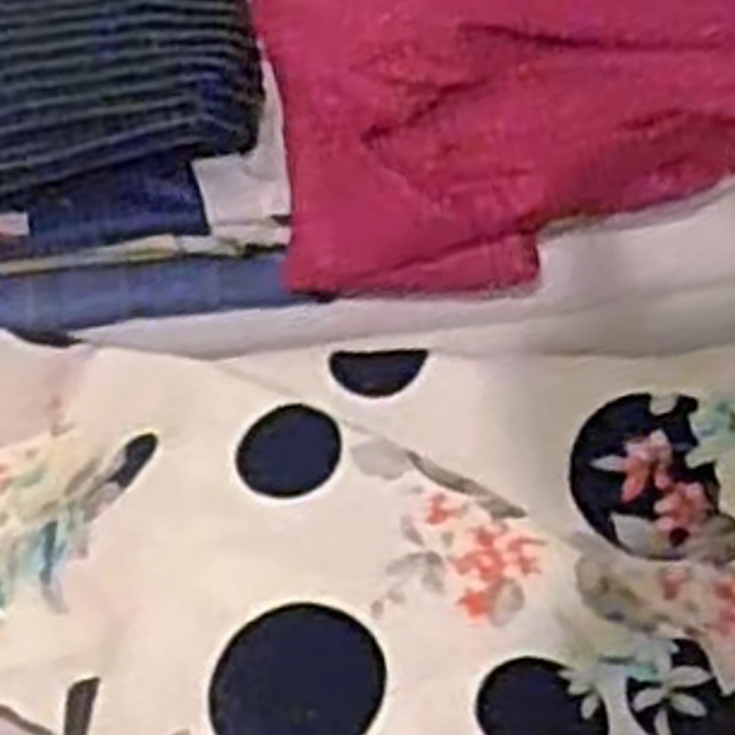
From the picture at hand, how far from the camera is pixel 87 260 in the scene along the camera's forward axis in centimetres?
60.0

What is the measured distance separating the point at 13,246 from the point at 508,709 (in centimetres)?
25.5

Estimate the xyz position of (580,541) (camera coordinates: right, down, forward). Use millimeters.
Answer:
(64, 53, 499)

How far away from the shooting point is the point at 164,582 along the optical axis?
506mm

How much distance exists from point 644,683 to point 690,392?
0.317 feet

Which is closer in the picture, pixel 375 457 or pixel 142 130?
pixel 375 457

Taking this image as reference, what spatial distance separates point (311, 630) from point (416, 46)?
0.197 metres

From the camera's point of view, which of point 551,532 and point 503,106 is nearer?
point 551,532

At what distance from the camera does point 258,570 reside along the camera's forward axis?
1.626 ft

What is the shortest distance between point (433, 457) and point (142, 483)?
94 mm

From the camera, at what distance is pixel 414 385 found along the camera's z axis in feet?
1.740

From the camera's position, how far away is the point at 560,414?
521 mm

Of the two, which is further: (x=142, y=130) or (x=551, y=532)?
(x=142, y=130)

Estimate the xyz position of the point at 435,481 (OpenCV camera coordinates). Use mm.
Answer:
(21, 35, 503)

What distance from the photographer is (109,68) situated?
588 millimetres

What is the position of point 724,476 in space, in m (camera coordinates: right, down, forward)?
(0.108, 0.033, 0.503)

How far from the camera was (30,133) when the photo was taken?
58.6 cm

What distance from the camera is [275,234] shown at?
1.934ft

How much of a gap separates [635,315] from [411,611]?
0.780 feet

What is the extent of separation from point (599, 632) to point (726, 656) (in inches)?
1.56

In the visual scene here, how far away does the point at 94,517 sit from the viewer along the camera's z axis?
1.762 ft
